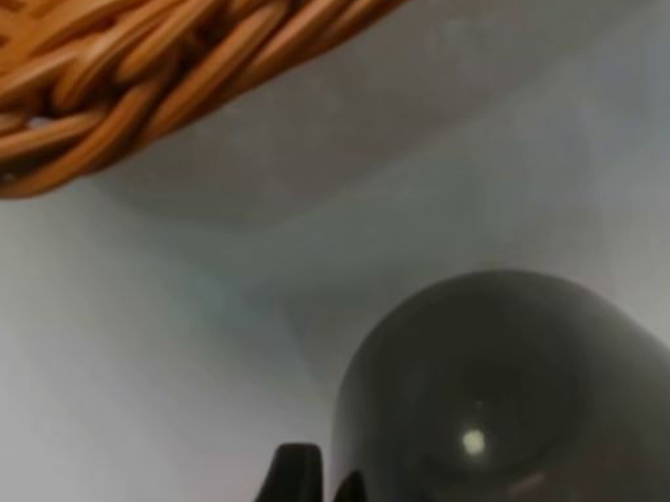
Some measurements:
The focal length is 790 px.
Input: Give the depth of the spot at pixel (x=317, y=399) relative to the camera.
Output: I'd say 163 millimeters.
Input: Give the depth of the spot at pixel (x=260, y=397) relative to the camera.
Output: I'd say 163 millimeters.
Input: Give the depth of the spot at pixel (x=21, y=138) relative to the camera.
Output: I'd say 84 millimeters.
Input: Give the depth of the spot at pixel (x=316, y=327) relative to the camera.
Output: I'd say 160 millimeters.
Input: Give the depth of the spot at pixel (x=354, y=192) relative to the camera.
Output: I'd say 154 millimeters.
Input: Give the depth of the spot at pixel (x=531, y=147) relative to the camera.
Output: I'd say 153 millimeters.
